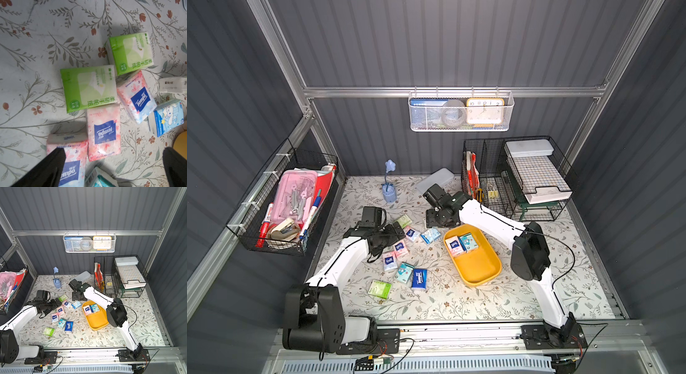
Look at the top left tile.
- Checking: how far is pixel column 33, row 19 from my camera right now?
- 0.151 metres
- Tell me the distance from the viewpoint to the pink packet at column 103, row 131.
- 0.151 metres
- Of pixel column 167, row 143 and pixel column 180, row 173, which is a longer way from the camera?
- pixel column 167, row 143
